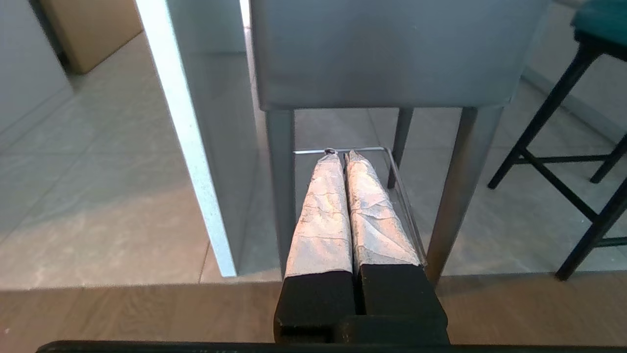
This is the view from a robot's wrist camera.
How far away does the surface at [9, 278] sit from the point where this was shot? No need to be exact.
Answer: 0.82 metres
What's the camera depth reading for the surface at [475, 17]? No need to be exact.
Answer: 0.40 metres
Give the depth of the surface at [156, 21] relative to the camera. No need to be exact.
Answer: 0.43 metres
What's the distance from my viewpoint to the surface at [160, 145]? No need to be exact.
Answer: 1.30 metres
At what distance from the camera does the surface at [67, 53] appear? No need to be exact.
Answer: 1.76 metres
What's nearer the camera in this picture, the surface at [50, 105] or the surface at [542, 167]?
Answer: the surface at [542, 167]
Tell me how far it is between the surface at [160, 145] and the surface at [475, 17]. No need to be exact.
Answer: 1.23 metres
